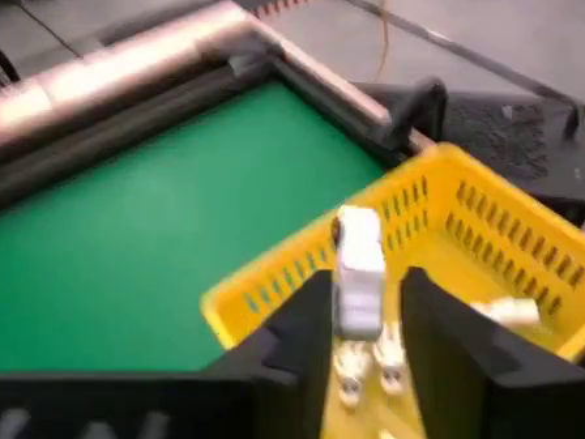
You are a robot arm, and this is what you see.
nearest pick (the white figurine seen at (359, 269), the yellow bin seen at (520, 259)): the white figurine
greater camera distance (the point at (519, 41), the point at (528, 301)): the point at (519, 41)
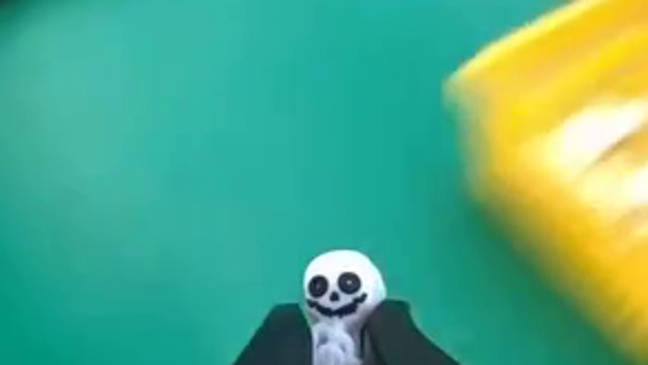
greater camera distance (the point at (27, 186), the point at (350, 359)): the point at (27, 186)
